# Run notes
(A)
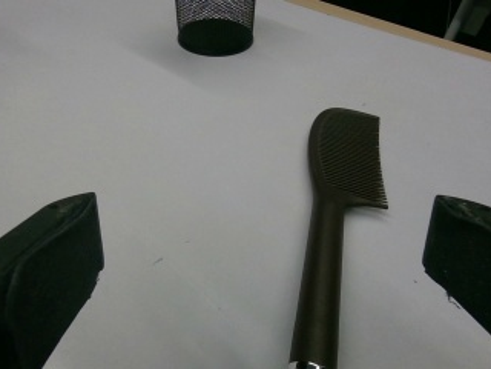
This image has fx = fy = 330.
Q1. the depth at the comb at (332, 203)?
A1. 19.9 centimeters.

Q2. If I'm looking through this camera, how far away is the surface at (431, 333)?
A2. 16.1 centimeters.

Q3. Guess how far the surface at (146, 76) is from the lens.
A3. 30.8 centimeters.

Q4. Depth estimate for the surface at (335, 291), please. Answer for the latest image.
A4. 16.3 centimeters.

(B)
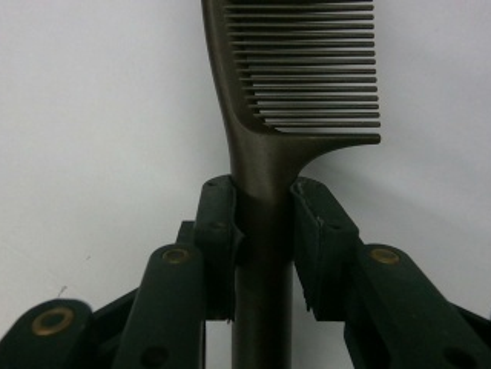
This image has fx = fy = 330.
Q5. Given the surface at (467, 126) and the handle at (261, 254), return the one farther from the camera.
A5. The surface at (467, 126).

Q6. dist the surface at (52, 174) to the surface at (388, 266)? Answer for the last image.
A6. 13.9 centimeters.

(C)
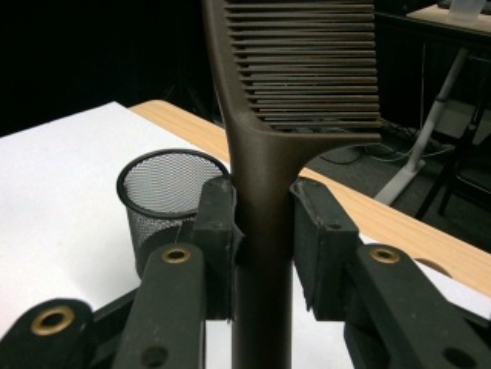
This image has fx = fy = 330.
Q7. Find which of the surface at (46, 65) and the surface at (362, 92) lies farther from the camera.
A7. The surface at (46, 65).

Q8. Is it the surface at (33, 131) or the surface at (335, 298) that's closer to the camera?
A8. The surface at (335, 298).

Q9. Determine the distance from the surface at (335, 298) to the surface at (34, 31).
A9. 112.6 centimeters.

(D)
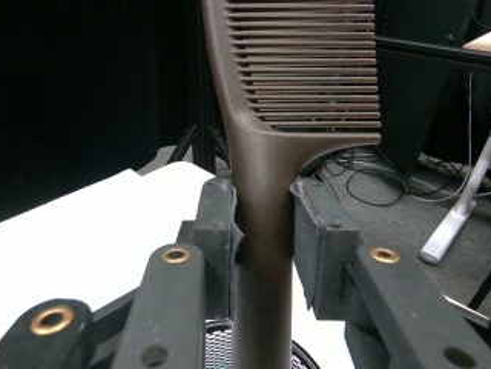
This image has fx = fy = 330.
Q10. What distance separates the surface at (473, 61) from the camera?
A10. 74.4 centimeters.

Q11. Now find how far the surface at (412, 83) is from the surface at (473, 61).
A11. 65.4 centimeters.

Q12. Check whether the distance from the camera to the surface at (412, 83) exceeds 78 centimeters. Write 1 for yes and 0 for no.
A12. 1

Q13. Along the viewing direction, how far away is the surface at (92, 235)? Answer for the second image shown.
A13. 14.1 centimeters.

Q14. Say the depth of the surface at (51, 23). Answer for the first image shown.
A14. 37.6 centimeters.

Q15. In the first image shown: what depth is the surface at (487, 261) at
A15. 7.4 centimeters.

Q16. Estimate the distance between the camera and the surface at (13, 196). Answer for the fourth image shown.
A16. 81.7 centimeters.

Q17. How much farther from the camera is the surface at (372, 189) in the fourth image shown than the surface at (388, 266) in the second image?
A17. 155.9 centimeters.

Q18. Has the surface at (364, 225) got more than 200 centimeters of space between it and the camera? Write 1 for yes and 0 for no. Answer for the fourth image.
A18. 0

